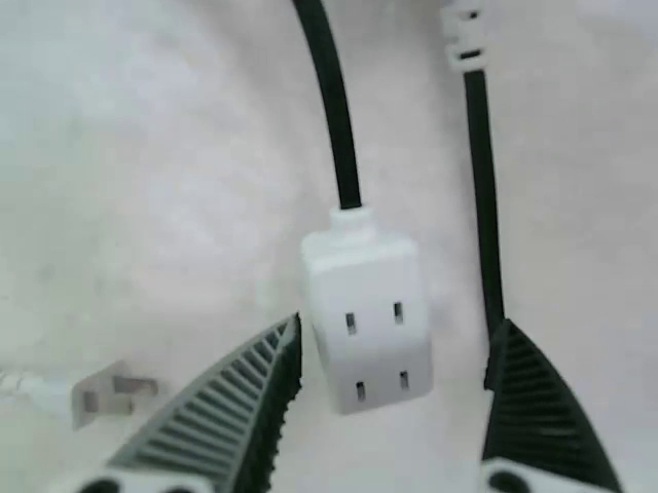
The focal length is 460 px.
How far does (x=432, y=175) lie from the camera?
0.411 ft

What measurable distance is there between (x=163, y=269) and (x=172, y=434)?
0.067m

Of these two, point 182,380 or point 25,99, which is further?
point 182,380

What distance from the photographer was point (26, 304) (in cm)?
14.9

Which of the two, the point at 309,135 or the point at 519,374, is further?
the point at 309,135

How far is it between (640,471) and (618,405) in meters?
0.029

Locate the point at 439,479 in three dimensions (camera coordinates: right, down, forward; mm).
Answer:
(37, 79, 159)

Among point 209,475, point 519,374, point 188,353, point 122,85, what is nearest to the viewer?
point 209,475

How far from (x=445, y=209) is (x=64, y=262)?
115 mm

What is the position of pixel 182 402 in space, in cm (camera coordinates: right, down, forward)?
(-2.9, 3.0, 9.1)

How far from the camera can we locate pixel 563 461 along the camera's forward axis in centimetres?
7.6

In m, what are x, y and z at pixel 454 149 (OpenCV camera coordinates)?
(0.033, -0.026, 0.123)

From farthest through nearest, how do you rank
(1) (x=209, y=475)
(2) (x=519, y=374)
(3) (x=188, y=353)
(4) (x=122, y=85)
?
1. (3) (x=188, y=353)
2. (4) (x=122, y=85)
3. (2) (x=519, y=374)
4. (1) (x=209, y=475)

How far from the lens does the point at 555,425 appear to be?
0.085 m

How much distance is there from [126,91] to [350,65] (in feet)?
0.196

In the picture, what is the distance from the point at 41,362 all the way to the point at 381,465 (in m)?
0.120

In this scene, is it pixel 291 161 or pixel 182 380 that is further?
pixel 182 380

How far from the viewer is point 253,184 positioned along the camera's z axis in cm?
13.0

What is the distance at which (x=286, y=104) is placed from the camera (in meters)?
0.122

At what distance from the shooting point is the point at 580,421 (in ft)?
0.276

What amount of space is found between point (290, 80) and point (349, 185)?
0.110 feet

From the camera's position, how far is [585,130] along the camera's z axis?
0.390ft

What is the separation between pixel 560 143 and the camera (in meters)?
0.120
